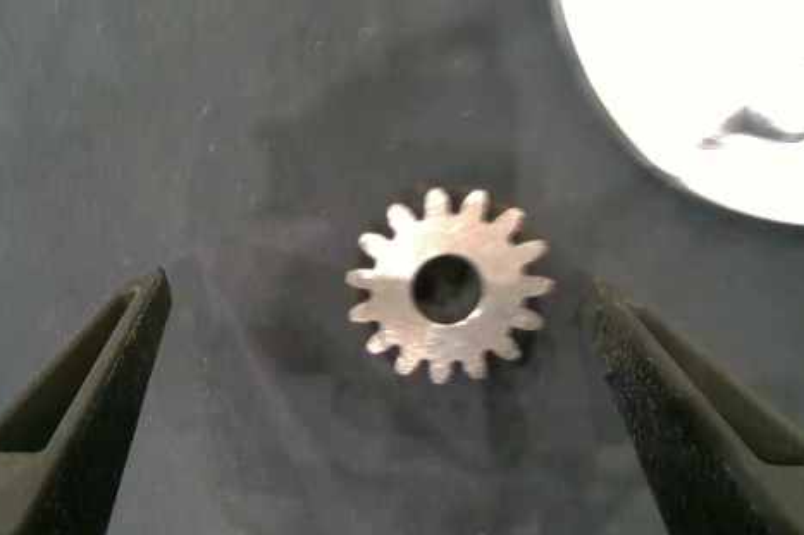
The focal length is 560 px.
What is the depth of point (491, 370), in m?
0.15
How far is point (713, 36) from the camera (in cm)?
11.8
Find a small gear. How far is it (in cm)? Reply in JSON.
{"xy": [446, 239], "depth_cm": 13.1}
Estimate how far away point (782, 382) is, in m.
0.15
